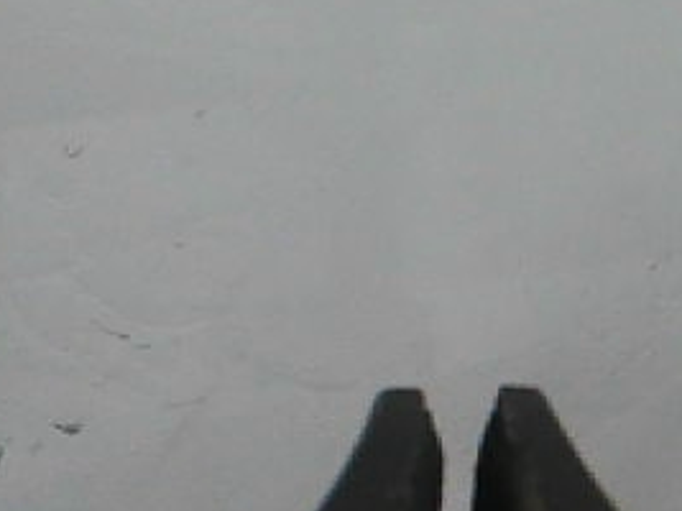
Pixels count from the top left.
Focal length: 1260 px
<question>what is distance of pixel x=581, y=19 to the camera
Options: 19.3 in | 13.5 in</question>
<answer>13.5 in</answer>
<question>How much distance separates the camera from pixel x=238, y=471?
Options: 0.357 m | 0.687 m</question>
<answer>0.357 m</answer>
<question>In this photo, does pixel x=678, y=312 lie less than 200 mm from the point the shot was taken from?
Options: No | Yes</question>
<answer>No</answer>
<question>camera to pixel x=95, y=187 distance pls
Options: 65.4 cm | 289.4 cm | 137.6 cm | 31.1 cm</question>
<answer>31.1 cm</answer>
